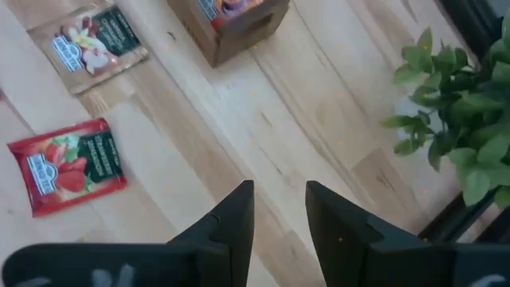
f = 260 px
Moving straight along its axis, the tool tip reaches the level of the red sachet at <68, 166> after 104 millimeters.
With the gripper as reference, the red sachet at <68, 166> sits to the left.
